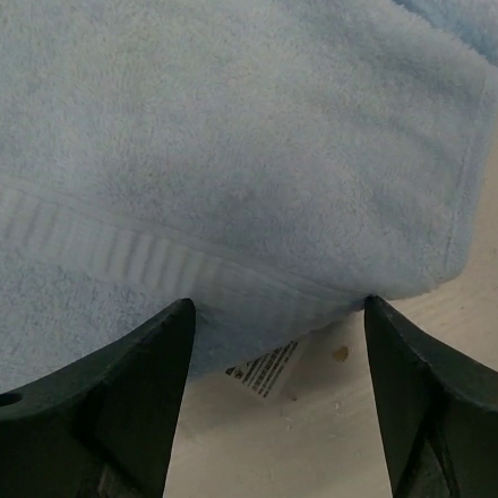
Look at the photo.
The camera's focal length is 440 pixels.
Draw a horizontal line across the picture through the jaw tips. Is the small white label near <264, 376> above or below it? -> In the picture, the small white label near <264, 376> is below the jaw tips.
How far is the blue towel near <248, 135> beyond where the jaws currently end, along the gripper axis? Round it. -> 4 centimeters more.
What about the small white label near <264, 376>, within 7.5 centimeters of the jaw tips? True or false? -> true
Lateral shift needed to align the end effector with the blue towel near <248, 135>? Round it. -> Approximately 1 centimeter left.
